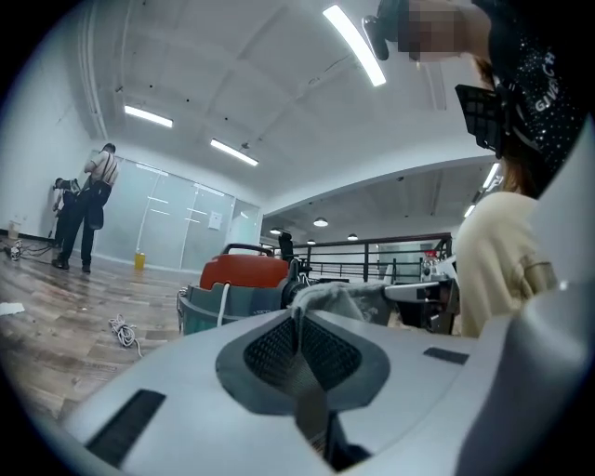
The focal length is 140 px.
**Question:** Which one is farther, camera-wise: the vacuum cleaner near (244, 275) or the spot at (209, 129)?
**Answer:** the spot at (209, 129)

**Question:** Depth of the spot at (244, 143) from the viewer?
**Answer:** approx. 263 centimetres

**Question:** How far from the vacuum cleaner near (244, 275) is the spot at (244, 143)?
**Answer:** approx. 338 centimetres

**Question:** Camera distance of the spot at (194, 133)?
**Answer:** approx. 280 centimetres

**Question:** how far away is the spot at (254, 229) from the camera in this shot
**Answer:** approx. 463 centimetres

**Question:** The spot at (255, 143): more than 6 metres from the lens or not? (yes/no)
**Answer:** no

